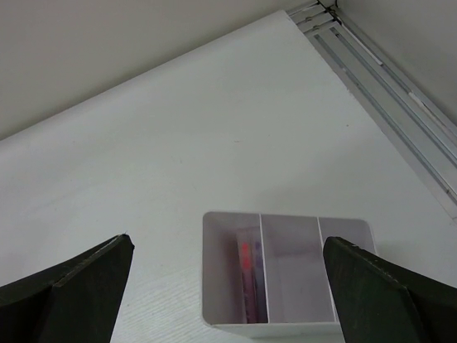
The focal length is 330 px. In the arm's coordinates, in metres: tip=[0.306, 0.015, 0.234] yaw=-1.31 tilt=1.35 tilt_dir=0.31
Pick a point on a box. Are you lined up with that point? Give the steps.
Box: pixel (299, 301)
Going straight down, the gripper lands at: (268, 297)
Gap right in the image ~ 0.019 m
Gap up in the image ~ 0.014 m
Image right, in the arm's axes = (cos(yaw), sin(yaw)) = (cos(-1.31), sin(-1.31)) = (0.258, -0.966)
Image up, in the arm's axes = (-sin(yaw), cos(yaw)) = (0.966, 0.258)
Move = gap right * image right + gap up * image up = 0.019 * (0.258, -0.966) + 0.014 * (0.966, 0.258) = (0.018, -0.015) m
New position = tip + move = (0.306, 0.015) + (0.018, -0.015) = (0.324, 0.000) m
Length of the move = sqrt(0.018**2 + (-0.015)**2) = 0.023 m
Lined up (within 0.02 m)? 0.023 >= 0.02, so no
